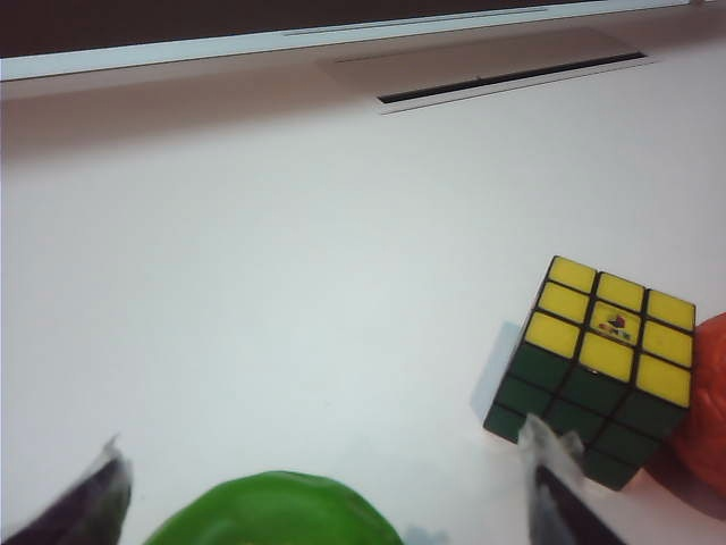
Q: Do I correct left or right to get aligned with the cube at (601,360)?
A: right
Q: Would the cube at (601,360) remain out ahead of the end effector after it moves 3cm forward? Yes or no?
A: yes
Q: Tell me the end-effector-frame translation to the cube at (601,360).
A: 8.7cm right, 3.3cm down, 7.7cm forward
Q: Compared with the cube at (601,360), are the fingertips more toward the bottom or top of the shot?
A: bottom
